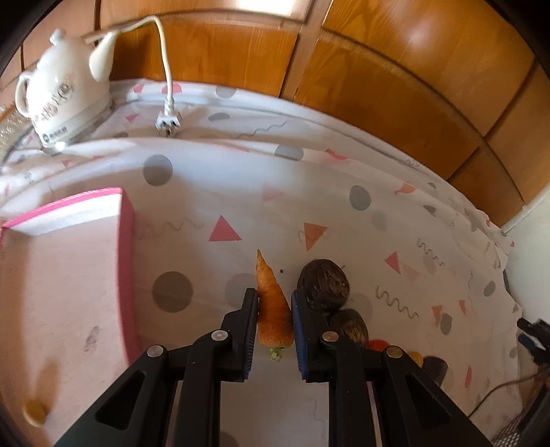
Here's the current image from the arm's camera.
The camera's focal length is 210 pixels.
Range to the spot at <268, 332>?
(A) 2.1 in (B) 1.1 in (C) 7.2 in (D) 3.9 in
(D)
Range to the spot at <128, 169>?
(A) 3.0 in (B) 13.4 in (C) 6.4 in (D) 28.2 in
(C)
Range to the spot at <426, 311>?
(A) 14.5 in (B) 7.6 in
(B)
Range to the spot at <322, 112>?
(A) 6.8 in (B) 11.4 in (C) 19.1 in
(B)
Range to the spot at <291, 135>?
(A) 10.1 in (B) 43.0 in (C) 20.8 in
(A)
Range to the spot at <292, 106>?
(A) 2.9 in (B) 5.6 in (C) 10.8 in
(C)
